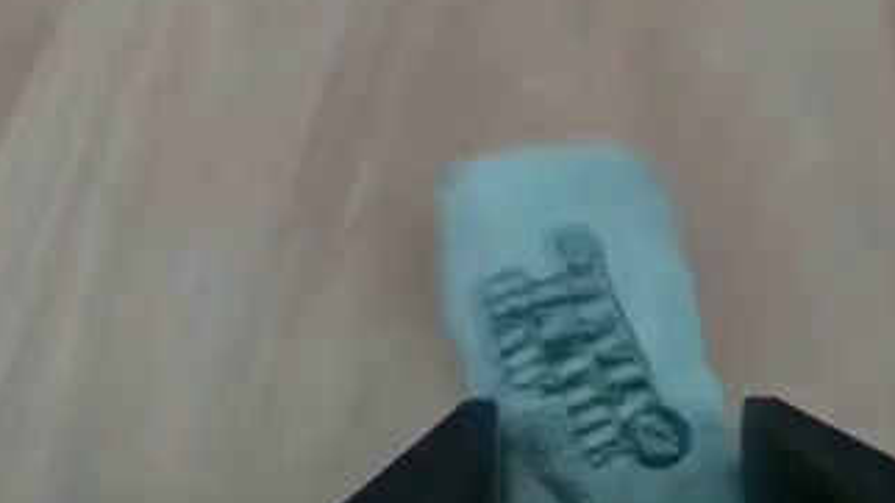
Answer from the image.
What's the camera's distance to the pale green sachet? A rough figure will do. Don't use digits. Answer: Five inches
